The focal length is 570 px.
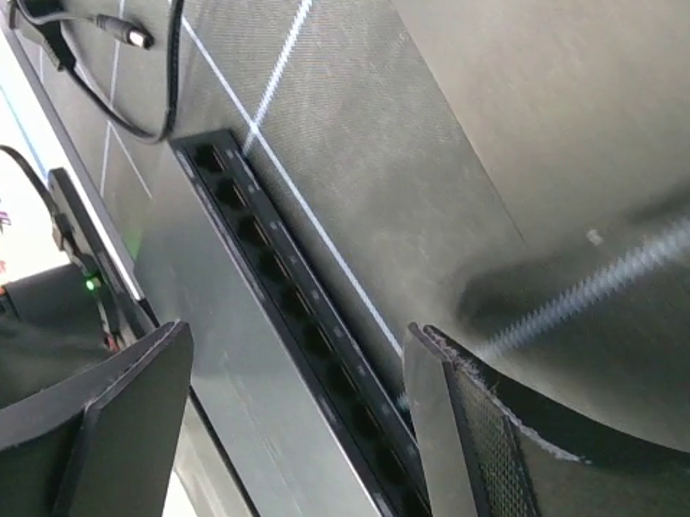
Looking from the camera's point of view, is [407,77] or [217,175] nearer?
[407,77]

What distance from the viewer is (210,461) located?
34.5 centimetres

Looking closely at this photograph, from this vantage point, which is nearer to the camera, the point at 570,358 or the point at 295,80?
the point at 570,358

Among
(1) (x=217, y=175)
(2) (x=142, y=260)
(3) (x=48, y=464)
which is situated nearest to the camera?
(3) (x=48, y=464)

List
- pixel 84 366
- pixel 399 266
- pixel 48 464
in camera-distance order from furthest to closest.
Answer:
pixel 84 366, pixel 399 266, pixel 48 464

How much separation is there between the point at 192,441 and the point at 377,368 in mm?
224

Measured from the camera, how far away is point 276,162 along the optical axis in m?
0.192

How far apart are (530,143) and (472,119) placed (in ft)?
0.038

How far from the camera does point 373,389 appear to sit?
17.8 cm

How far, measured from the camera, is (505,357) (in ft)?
0.468

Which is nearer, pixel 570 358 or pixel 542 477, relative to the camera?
pixel 542 477

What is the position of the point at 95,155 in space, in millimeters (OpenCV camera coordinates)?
(-156, -65, 344)

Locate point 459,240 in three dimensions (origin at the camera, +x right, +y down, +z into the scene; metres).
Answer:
(0.028, -0.004, 0.142)

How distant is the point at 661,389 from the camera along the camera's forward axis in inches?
4.51

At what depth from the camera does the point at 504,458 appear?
3.15 inches

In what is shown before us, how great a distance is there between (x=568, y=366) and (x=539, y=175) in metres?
0.056

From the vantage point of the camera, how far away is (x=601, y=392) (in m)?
0.125

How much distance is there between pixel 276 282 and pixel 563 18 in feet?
0.413

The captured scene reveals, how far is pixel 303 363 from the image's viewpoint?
0.580 feet

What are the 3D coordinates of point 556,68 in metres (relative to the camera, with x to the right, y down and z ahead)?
(0.031, -0.028, 0.085)

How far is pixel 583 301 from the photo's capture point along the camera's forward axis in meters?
0.121

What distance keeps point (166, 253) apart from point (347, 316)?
0.088 meters

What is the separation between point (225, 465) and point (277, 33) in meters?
0.251
